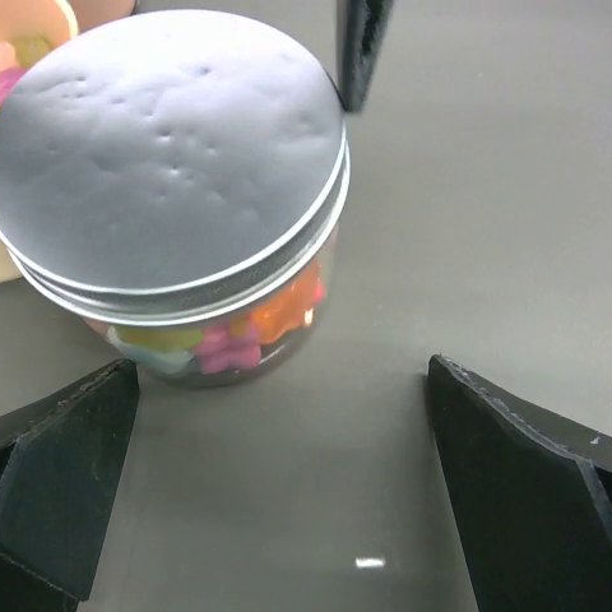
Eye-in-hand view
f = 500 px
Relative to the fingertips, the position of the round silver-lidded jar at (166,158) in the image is higher.
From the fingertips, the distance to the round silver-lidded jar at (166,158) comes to 7 cm.
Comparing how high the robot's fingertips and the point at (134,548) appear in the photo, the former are higher.
